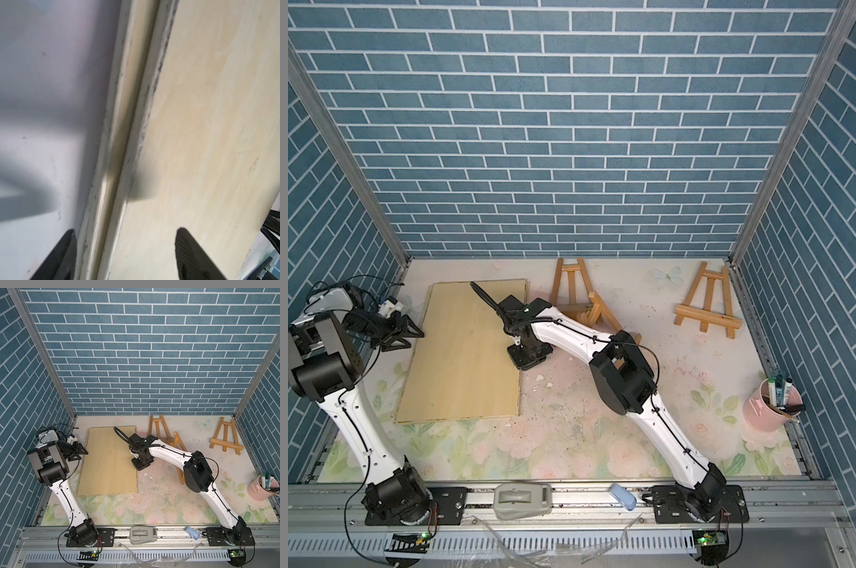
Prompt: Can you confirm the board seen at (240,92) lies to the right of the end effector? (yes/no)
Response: Yes.

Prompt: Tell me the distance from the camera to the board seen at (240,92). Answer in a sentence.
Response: Looking through the camera, the board seen at (240,92) is about 5.1 in away.

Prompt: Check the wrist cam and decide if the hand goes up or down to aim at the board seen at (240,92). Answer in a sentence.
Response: To point straight at the board seen at (240,92), the robot's hand shifts in its camera picture up.

